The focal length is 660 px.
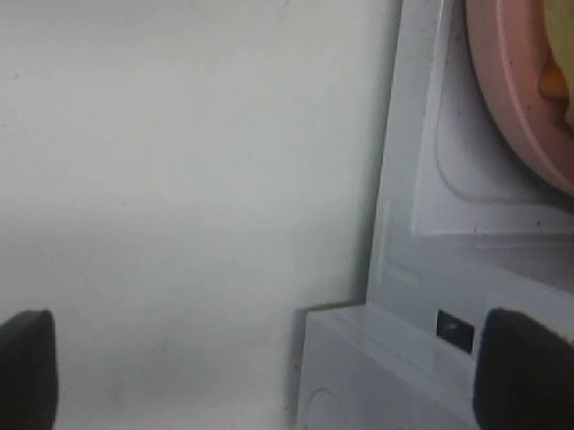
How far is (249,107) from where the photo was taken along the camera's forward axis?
314 mm

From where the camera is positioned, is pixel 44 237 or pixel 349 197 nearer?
pixel 44 237

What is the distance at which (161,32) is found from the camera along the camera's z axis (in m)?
0.29

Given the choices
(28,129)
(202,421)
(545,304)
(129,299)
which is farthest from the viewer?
(202,421)

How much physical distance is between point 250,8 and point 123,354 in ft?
0.56

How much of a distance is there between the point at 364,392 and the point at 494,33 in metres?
0.16

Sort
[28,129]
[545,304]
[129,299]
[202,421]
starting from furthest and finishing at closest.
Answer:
1. [202,421]
2. [129,299]
3. [28,129]
4. [545,304]

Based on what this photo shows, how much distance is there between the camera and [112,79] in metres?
0.28

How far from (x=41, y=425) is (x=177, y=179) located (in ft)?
0.66

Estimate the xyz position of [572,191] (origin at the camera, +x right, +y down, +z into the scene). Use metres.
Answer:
(0.125, -0.011, 0.295)

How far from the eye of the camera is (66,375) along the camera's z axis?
0.30 metres

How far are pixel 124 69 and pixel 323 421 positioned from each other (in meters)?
0.18

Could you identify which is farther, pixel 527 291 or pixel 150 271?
pixel 150 271

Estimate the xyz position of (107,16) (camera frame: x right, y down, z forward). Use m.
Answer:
(-0.077, -0.085, 0.277)

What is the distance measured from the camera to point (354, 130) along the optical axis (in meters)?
0.34

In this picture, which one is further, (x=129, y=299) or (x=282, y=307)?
(x=282, y=307)

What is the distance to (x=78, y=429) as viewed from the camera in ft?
1.00

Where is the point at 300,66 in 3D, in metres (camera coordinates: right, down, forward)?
(0.007, -0.073, 0.321)

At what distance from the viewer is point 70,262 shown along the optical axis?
0.29 metres

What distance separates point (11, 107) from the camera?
0.875 feet

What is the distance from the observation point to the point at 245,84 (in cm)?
31.1

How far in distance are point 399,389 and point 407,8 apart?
172 mm
